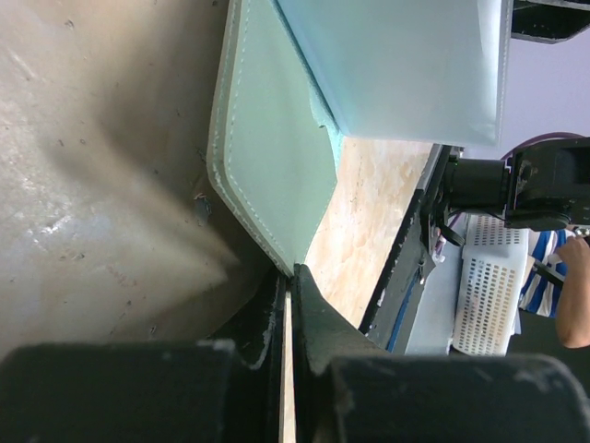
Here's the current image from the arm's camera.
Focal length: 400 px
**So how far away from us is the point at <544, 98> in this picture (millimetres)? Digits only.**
655

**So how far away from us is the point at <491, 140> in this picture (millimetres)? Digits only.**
149

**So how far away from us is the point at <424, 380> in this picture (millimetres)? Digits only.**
32

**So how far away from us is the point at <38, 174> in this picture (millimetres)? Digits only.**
71

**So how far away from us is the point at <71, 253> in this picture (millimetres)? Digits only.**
79

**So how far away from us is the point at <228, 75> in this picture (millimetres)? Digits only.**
98

